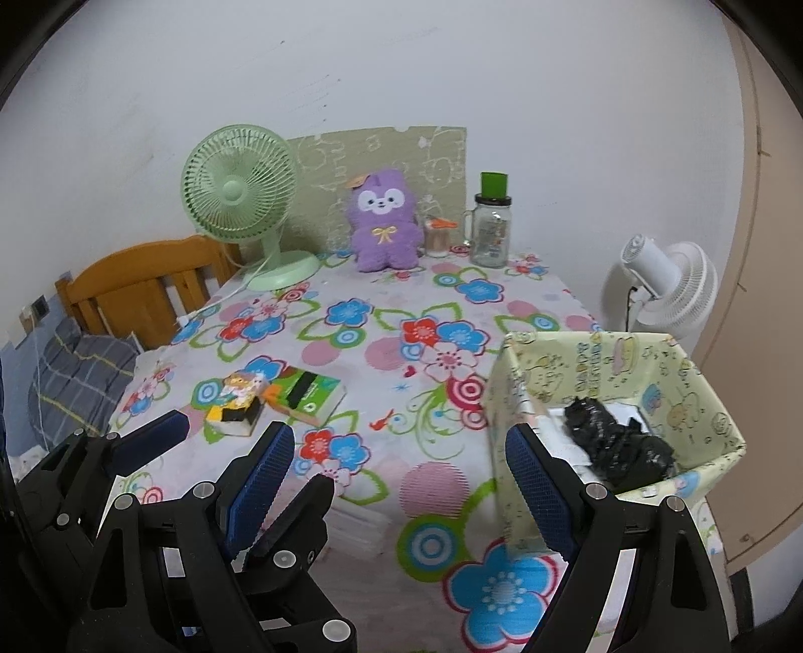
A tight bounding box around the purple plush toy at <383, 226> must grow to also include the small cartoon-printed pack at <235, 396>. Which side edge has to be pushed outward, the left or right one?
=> left
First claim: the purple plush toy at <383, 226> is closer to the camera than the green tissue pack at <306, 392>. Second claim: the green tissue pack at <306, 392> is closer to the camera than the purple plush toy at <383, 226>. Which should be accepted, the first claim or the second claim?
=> the second claim
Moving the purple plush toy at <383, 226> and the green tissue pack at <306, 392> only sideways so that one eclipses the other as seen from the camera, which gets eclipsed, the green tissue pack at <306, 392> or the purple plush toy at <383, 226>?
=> the purple plush toy
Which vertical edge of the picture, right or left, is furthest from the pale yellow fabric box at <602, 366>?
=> left
